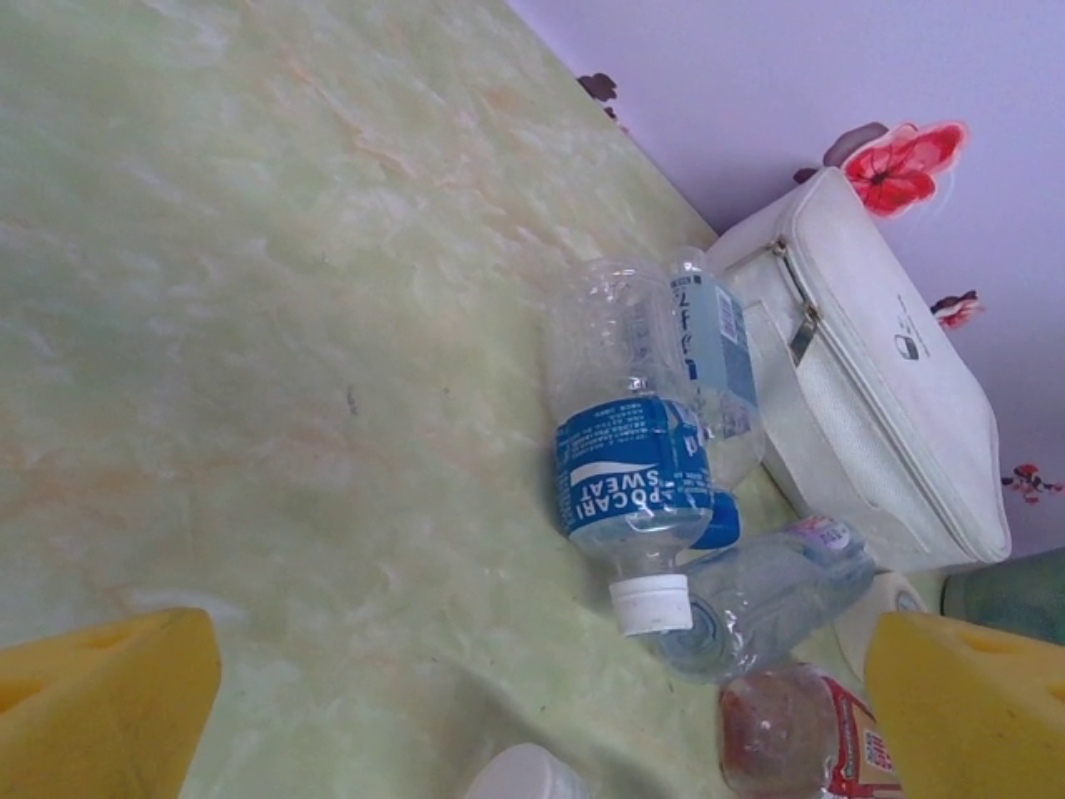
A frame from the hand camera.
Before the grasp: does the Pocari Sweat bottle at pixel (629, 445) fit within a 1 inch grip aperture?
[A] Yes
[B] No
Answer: B
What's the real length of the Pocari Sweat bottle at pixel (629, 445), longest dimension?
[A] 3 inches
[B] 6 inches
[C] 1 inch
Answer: B
